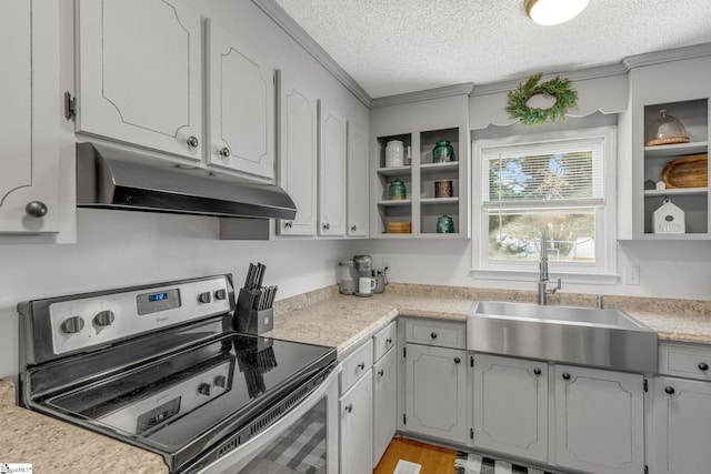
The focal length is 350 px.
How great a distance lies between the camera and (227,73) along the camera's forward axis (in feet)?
4.25

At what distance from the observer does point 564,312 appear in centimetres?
230

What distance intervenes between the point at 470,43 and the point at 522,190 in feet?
3.75

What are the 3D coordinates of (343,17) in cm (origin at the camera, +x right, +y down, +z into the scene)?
(-6, -109, 174)

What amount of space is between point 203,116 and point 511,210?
2.22 meters

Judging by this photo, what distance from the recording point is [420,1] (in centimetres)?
162

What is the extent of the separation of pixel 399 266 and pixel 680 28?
2.15 metres

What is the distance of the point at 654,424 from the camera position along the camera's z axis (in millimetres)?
1759

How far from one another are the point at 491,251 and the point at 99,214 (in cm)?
243

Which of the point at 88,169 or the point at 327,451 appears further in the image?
the point at 327,451

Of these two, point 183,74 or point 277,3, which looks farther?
point 277,3

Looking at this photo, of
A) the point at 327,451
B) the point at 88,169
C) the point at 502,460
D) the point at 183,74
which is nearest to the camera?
the point at 88,169

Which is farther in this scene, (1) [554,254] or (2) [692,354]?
(1) [554,254]

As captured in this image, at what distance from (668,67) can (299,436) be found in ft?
9.03

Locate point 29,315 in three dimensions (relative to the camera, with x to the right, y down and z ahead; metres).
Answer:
(-0.88, 0.21, 0.94)

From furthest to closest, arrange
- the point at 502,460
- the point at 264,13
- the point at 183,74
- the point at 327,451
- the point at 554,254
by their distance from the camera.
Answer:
1. the point at 554,254
2. the point at 502,460
3. the point at 264,13
4. the point at 327,451
5. the point at 183,74

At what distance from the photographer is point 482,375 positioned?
2.09m

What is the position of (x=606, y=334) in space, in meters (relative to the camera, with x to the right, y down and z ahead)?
(1.28, 0.50, 1.80)

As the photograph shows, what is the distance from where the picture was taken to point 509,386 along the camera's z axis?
6.65 ft

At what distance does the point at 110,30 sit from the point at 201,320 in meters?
1.02

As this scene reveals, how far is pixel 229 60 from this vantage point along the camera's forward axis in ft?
4.29

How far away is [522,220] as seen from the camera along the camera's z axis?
8.55ft

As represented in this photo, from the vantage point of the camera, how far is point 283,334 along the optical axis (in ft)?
5.28
